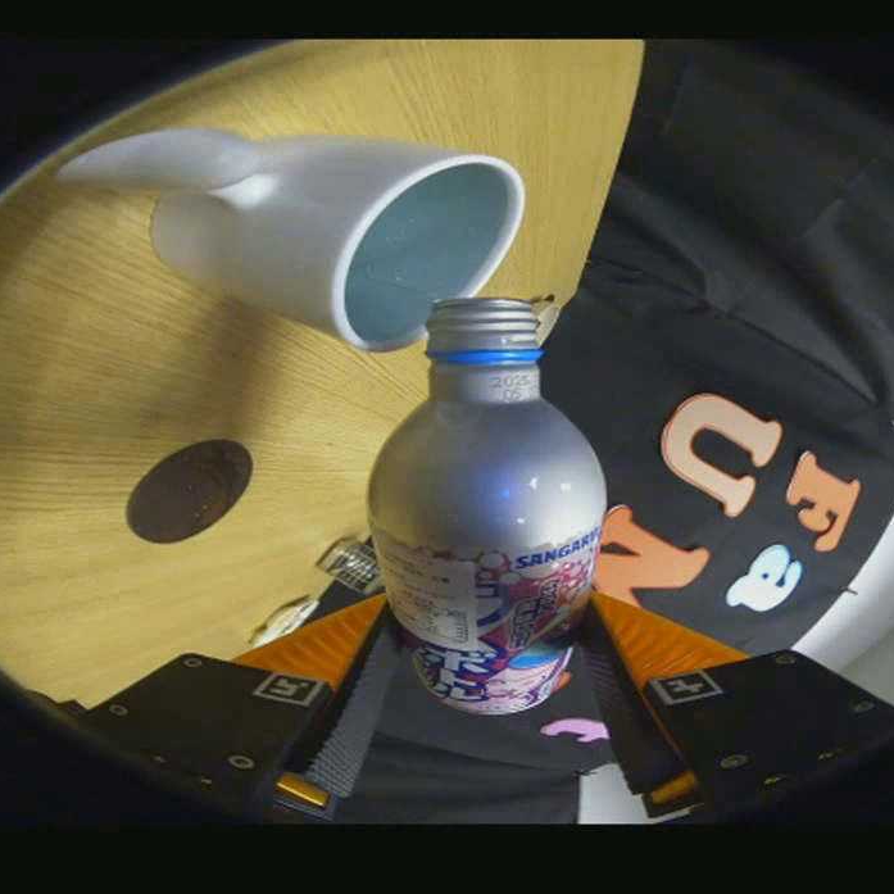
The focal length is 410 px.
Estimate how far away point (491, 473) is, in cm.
9.4
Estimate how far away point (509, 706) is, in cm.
12.7
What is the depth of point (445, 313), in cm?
9.7
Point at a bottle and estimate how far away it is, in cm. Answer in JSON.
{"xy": [488, 479], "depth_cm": 9.3}
